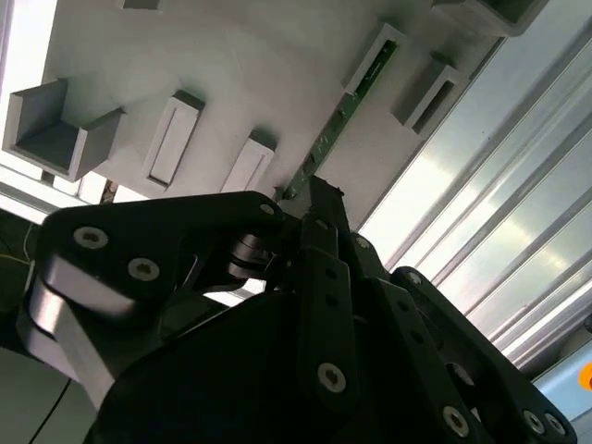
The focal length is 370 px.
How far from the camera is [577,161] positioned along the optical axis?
0.746 ft

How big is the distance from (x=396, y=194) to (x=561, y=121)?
10.5 cm

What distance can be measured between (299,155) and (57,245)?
16.8 centimetres

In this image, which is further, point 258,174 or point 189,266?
point 258,174

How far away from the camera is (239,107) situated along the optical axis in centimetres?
21.0

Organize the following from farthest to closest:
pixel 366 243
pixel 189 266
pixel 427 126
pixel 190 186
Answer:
pixel 190 186, pixel 427 126, pixel 366 243, pixel 189 266

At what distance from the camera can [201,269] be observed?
0.10 metres

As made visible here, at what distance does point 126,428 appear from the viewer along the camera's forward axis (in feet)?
0.17

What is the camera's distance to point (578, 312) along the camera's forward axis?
0.29m

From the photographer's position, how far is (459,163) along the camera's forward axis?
23.0cm

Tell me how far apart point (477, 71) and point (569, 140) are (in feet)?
0.25

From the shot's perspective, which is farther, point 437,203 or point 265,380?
point 437,203

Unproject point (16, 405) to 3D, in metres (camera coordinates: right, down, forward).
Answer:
(-0.868, 0.581, 1.131)

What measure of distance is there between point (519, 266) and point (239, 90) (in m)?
0.23

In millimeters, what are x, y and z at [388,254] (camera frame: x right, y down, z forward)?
(68, 26, 267)

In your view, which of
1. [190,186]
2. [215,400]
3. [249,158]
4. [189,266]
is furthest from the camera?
[190,186]

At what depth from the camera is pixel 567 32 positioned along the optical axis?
0.635ft

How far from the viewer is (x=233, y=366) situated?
0.07m

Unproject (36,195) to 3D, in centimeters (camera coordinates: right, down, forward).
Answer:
(-17.9, -1.6, 25.2)

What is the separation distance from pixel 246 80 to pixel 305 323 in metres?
0.16

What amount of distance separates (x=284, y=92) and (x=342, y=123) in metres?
0.04

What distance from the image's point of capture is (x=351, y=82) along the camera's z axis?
0.18 meters

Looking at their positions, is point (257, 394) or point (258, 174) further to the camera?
point (258, 174)
